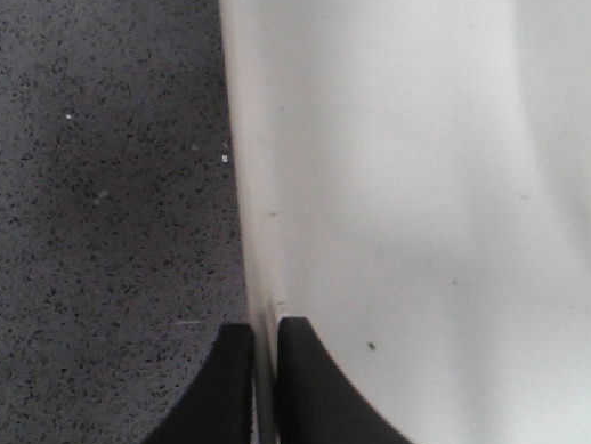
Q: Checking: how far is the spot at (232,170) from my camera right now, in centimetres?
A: 25.0
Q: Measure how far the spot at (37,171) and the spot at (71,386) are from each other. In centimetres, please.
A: 9.2
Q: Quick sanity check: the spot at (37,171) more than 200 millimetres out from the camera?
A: yes
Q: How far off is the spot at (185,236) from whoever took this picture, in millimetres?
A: 241
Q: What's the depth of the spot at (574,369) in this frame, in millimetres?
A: 145
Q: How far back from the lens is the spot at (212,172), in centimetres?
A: 24.7
